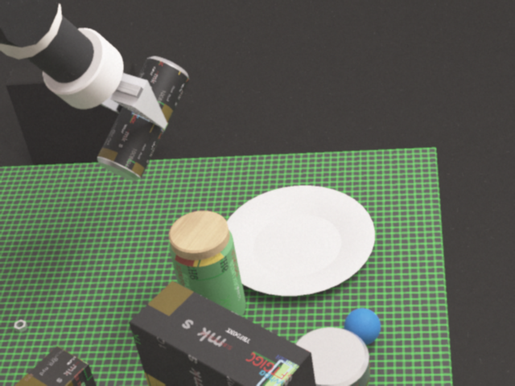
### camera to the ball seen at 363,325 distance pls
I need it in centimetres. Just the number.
114

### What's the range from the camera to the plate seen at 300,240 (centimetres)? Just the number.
130

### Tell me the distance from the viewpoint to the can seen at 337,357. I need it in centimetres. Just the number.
112

